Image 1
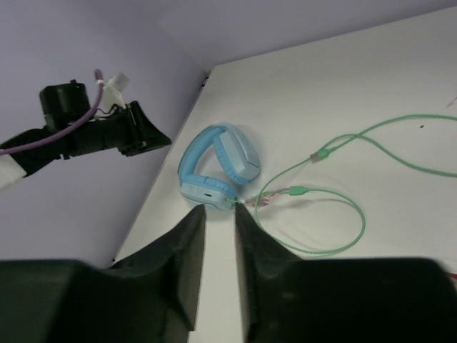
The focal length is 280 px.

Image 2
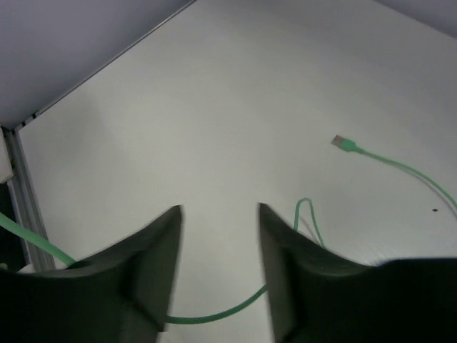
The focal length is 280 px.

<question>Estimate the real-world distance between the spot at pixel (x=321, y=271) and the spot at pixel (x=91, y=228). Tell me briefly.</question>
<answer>Around 45.9 centimeters, point to point.</answer>
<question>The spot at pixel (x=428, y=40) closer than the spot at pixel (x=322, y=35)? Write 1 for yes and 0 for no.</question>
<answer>1</answer>
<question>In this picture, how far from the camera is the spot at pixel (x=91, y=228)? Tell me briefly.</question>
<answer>Roughly 44.7 centimeters.</answer>
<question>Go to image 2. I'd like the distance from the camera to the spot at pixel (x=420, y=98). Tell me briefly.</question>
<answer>38.1 centimeters or so.</answer>
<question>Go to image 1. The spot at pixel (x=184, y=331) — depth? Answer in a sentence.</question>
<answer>It's 10.6 centimeters away.</answer>
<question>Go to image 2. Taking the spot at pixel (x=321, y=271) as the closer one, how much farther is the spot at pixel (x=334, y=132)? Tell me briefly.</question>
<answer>Roughly 33.5 centimeters.</answer>
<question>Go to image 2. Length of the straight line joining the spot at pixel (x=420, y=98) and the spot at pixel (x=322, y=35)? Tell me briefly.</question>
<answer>Somewhere around 19.5 centimeters.</answer>
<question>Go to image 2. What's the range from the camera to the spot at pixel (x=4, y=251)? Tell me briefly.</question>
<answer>Somewhere near 47.2 centimeters.</answer>
